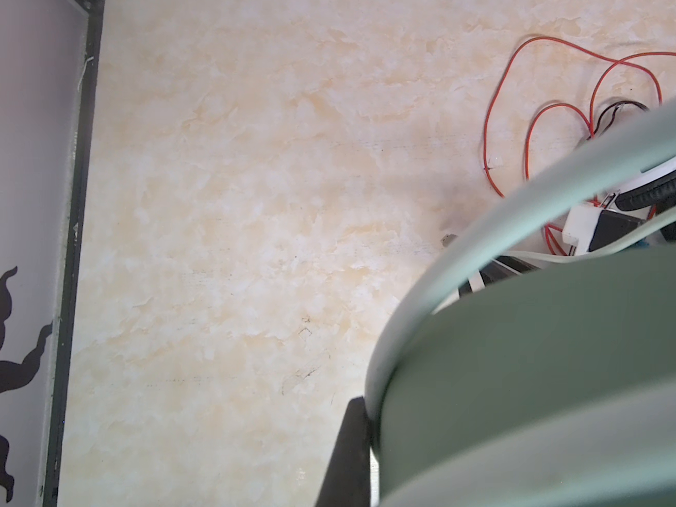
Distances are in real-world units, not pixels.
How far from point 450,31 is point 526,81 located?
4.93 inches

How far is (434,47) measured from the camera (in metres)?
0.455

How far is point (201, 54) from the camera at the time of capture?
49.4cm

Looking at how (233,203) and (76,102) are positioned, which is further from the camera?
(76,102)

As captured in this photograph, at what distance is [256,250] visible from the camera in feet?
1.504

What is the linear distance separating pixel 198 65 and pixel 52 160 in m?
0.238

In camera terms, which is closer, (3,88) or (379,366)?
(379,366)

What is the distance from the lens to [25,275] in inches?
19.48

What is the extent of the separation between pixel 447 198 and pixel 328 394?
0.270m

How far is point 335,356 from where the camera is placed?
435 mm

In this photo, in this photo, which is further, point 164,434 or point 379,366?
point 164,434

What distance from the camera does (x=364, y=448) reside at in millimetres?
78

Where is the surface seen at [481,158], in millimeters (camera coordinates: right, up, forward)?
(193, 119, 434)

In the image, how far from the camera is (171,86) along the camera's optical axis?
494 millimetres

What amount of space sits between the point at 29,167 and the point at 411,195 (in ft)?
1.648

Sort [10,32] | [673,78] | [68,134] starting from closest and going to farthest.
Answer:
[673,78], [10,32], [68,134]

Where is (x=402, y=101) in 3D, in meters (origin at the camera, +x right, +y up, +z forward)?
(0.090, 0.196, 0.454)

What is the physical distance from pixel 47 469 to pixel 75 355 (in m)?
0.154

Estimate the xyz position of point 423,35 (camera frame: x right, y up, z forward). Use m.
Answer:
(0.122, 0.291, 0.459)

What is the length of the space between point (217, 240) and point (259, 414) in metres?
0.205

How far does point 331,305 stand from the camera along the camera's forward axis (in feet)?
1.447

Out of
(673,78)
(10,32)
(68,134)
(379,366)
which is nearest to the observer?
(379,366)

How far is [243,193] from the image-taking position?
1.534 feet
